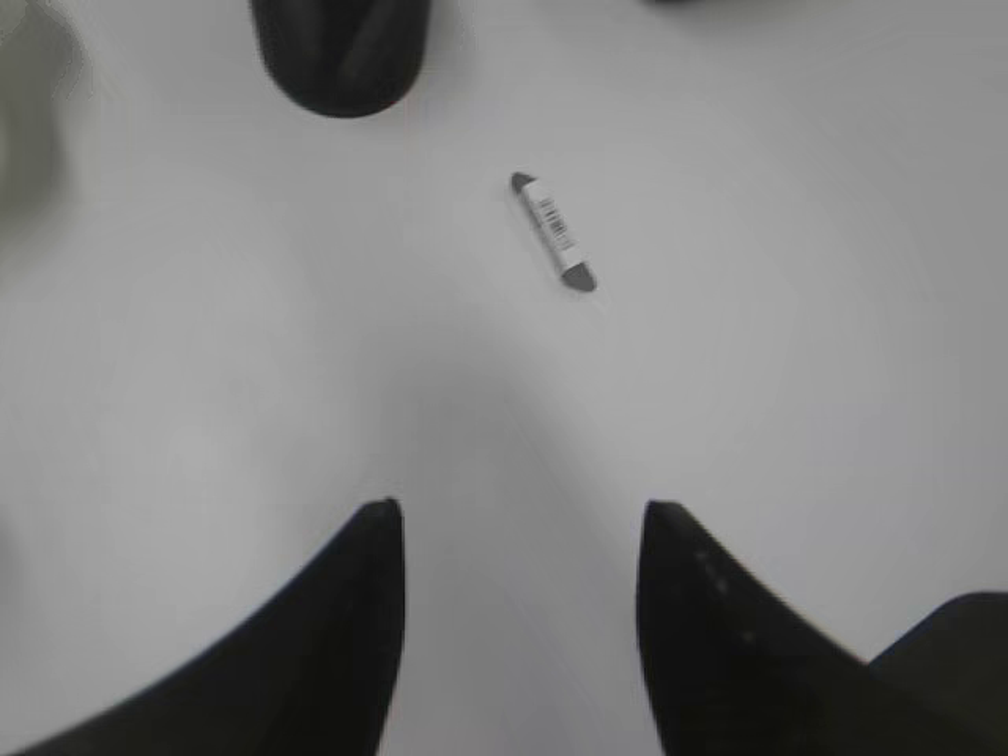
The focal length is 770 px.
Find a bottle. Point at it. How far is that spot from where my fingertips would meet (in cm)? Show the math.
Where the fingertips would meet: pixel (518, 554), depth ≈ 12.0 cm
Bottle: pixel (344, 59), depth ≈ 31.7 cm
Forward = object depth − fingertip depth = 31.7 − 12.0 = 19.7 cm
Right of the fingertips ≈ -6.7 cm
Down from the fingertips ≈ -15.0 cm
Distance = √(forward² + right² + down²) = √(19.7² + (-6.7)² + (-15.0)²) = 25.7 cm
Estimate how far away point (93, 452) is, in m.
0.313
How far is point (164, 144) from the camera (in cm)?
34.3
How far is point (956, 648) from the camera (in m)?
0.361
